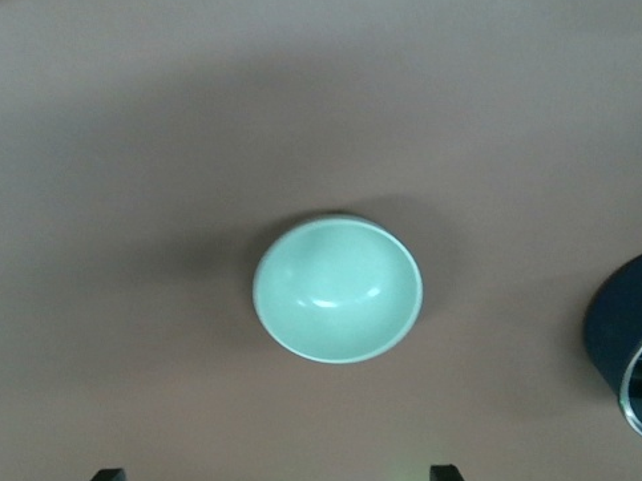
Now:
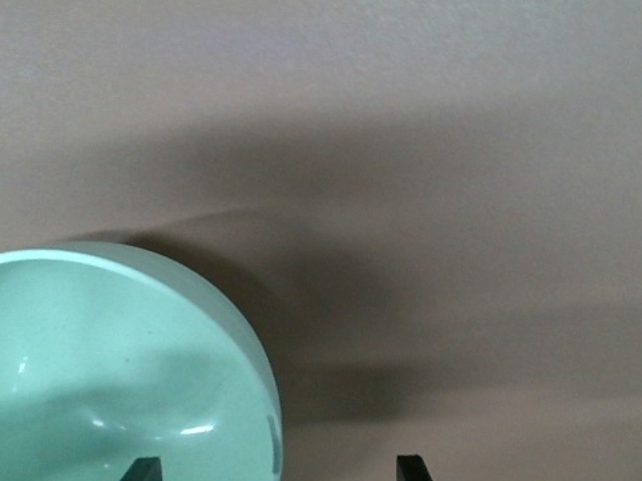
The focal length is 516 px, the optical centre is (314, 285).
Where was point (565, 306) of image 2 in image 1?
[532, 225]
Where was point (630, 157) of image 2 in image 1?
[557, 160]
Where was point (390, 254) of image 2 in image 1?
[456, 208]
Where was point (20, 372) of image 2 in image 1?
[282, 279]
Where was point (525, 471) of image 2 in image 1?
[517, 305]
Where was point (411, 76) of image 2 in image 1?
[467, 133]
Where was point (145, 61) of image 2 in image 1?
[351, 132]
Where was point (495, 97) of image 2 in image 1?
[501, 140]
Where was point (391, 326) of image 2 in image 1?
[455, 241]
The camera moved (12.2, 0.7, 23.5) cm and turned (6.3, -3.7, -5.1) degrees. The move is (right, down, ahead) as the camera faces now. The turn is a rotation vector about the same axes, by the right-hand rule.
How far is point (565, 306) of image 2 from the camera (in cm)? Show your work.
In image 1: (532, 225)
Lens distortion: small
Corrected for the turn = (532, 225) rotated by (-6.3, 3.7, 5.1) degrees = (573, 303)
Parallax in x = 573 - 565 = 8 px, too small to triangulate
Depth ≈ 19.4 cm
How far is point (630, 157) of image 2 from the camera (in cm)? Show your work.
In image 1: (557, 160)
Lens distortion: small
Corrected for the turn = (557, 160) rotated by (-6.3, 3.7, 5.1) degrees = (602, 239)
Parallax in y = 239 - 157 = 82 px
Pixels from centre = 239 - 285 = -46 px
Depth = (focal length × move down - pixels from centre × move ahead) / parallax = (516 × 0.7 - (-46) × 23.5) / 82 = (361.2 - (-1081)) / 82 = 1442.2 / 82 = 17.6 cm
